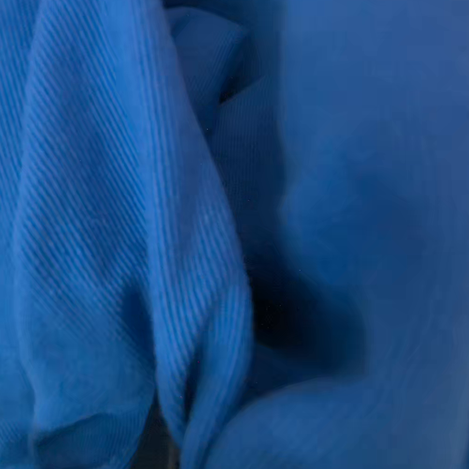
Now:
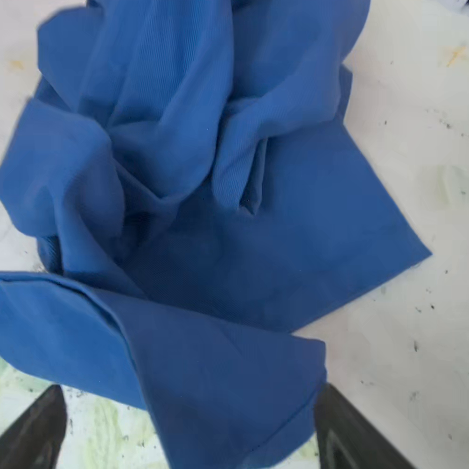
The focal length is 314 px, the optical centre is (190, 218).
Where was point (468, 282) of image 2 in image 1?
out of view
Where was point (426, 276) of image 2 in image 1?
out of view
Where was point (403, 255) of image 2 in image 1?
out of view
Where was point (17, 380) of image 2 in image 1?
out of view
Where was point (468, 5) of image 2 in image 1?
out of view
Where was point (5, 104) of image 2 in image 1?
out of view
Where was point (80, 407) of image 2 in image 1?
out of view
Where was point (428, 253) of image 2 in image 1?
out of view
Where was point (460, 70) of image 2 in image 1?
out of view
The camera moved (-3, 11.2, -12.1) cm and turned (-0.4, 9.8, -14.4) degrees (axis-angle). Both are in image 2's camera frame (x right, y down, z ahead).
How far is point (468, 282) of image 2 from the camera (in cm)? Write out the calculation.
Match in image 1: out of view, so can't triangulate
Depth by eye ≈ 22.9 cm
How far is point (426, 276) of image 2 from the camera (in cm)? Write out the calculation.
Match in image 1: out of view, so can't triangulate
Depth by eye ≈ 23.4 cm
